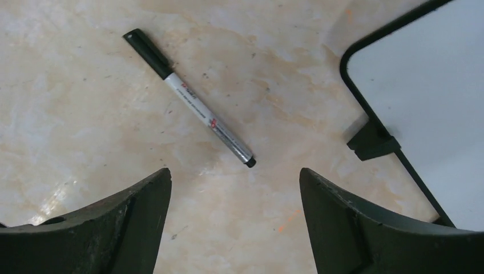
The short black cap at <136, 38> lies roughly 12.0 centimetres from the fingertips.
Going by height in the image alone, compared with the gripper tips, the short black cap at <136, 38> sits higher.
